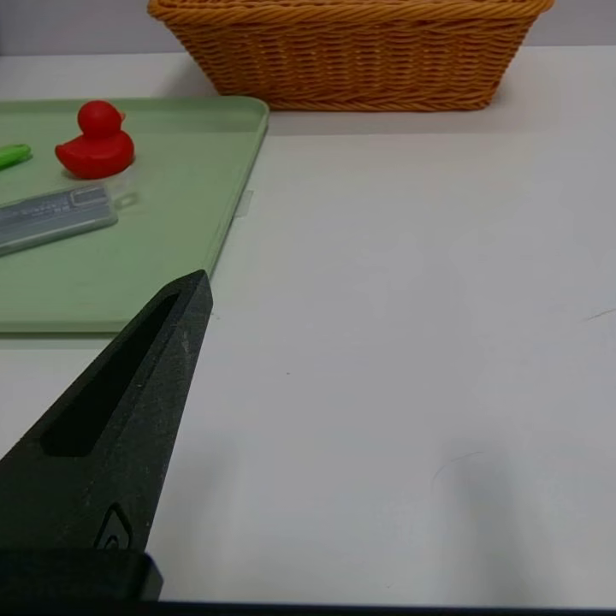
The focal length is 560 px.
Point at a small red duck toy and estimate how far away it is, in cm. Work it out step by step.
Location: (97, 155)
Edge pixels: (79, 177), (120, 112)
Size in the image = √((120 − 79)² + (177 − 112)²) = 77 px
True size ≈ 5.1 cm
Depth = focal length × true size / size in the image = 560 × 5.1 / 77 = 37.1 cm
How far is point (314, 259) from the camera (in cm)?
30.8
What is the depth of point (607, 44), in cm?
56.2
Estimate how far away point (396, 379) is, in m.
0.243
